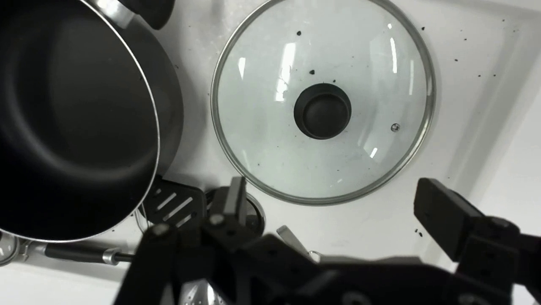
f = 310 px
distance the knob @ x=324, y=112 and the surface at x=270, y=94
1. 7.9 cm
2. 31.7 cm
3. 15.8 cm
1

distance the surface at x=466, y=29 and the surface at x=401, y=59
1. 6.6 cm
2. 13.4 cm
1

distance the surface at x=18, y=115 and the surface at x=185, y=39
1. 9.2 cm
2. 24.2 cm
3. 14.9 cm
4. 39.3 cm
2

